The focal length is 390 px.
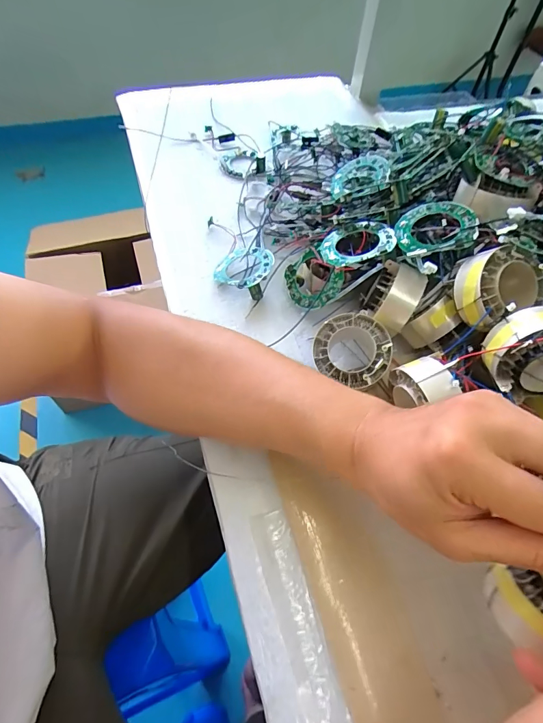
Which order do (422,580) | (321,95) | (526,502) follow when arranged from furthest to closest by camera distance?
1. (321,95)
2. (422,580)
3. (526,502)

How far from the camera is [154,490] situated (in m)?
0.47

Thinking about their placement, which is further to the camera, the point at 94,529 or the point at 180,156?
the point at 180,156

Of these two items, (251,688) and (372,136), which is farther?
(251,688)

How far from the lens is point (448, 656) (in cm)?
25.0

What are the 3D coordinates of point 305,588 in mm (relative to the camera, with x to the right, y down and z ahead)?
(24, 159, 272)

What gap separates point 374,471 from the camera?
0.716 feet

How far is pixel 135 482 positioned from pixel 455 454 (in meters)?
0.40

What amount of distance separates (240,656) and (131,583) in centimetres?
57.3

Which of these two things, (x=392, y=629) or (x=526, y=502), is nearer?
(x=526, y=502)

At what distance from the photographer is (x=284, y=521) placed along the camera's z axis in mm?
293

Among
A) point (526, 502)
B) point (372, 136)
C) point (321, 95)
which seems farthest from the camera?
point (321, 95)

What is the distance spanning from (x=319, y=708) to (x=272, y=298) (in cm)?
33.1

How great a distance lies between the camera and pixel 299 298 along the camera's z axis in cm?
40.1

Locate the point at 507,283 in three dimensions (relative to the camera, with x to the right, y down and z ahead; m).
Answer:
(0.191, -0.063, 0.315)

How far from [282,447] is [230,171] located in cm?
41.6

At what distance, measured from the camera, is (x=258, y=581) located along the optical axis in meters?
0.28

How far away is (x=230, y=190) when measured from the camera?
0.52 metres

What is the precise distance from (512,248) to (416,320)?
0.09 meters

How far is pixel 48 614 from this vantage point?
0.36 m

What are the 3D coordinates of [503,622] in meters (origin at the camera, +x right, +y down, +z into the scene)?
(0.141, 0.158, 0.237)

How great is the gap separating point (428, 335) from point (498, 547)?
0.20 meters

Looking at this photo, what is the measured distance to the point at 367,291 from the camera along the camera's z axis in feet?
1.28
